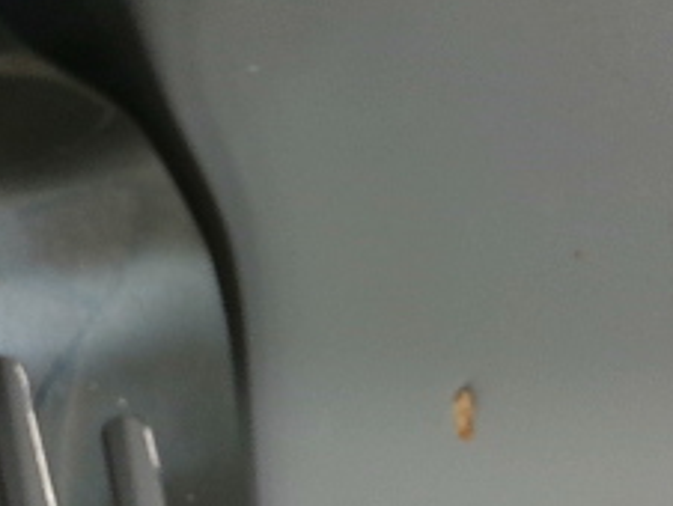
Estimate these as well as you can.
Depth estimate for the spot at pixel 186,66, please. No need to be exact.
8 centimeters
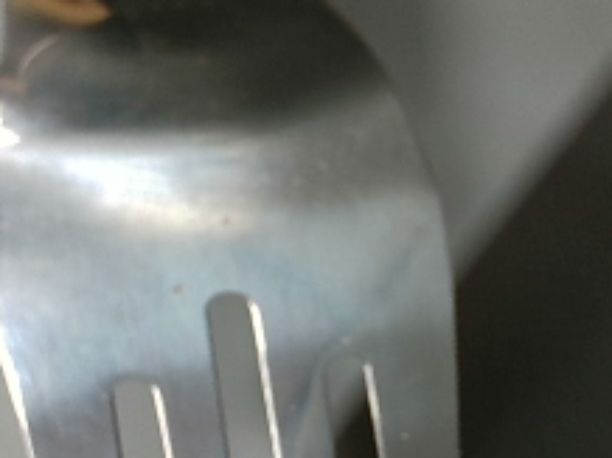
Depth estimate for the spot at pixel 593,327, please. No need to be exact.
32 centimeters
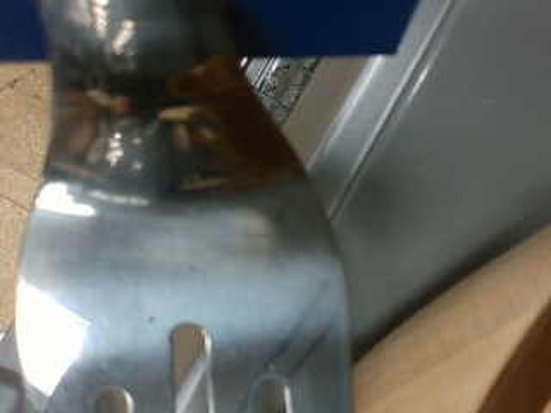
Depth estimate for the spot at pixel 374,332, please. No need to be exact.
10 centimeters
